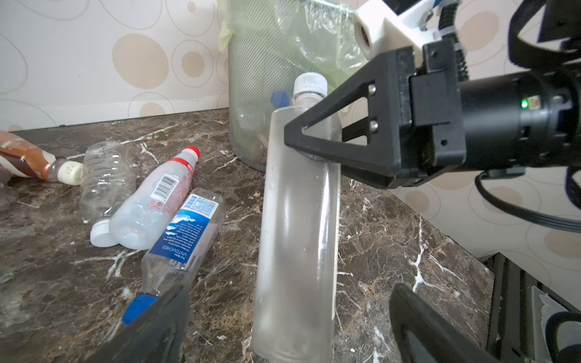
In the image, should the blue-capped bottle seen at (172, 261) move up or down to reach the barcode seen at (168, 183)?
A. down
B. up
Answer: B. up
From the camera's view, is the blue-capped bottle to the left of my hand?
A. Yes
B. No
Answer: A. Yes
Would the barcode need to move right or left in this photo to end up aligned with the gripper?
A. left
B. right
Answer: B. right
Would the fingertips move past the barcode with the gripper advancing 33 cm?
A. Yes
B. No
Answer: A. Yes
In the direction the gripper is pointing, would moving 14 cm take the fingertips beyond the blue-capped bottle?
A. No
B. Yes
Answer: B. Yes
